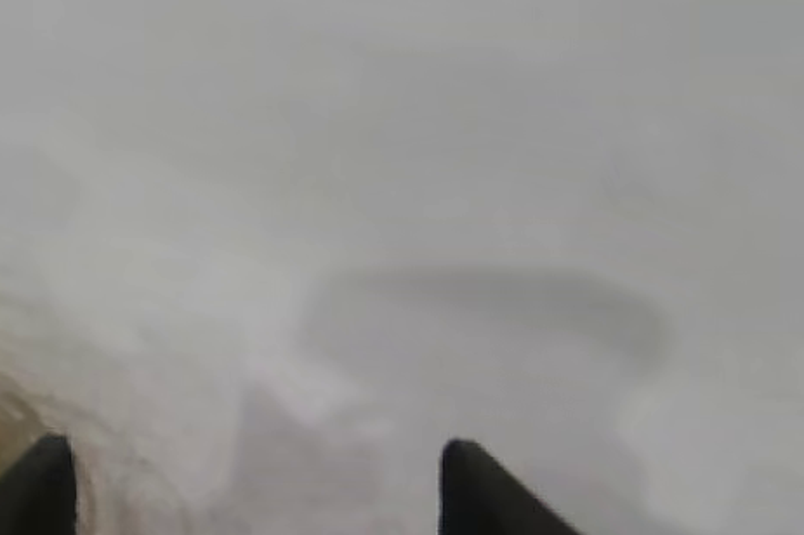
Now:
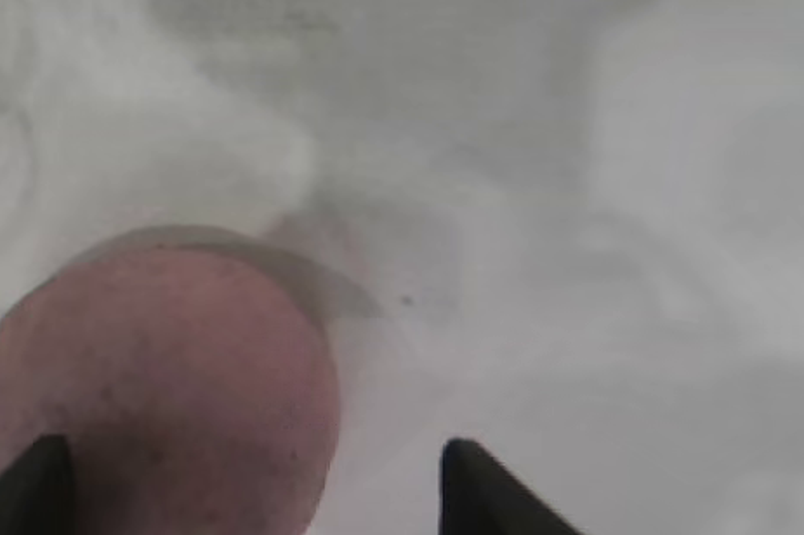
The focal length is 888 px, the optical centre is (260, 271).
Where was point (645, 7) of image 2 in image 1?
[633, 506]
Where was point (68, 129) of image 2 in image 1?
out of view
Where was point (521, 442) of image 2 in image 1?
out of view
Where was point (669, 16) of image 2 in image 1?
[652, 512]
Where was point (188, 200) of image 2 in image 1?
out of view
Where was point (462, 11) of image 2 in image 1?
hidden
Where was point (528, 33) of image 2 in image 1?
hidden
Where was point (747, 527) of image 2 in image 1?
out of view
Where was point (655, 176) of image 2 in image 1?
out of view
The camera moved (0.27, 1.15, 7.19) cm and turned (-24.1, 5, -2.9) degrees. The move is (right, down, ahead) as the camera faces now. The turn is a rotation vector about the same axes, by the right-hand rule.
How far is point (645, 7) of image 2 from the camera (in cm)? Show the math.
Match in image 1: (633, 506)
Lens distortion: small
Corrected for the turn = (633, 506) rotated by (24.1, -5, 2.9) degrees = (534, 140)
Disparity in y = 140 - 7 = 133 px
Pixels from centre = 140 - 271 = -131 px
Depth = (focal length * move down - pixels from centre * move ahead) / disparity = (888 * 1.15 - (-131) * 7.19) / 133 = (1021.2 - (-941.89)) / 133 = 1963.09 / 133 = 14.8 cm
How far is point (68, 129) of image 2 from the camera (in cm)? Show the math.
Match in image 1: out of view, so can't triangulate
Estimated depth: about 16.9 cm
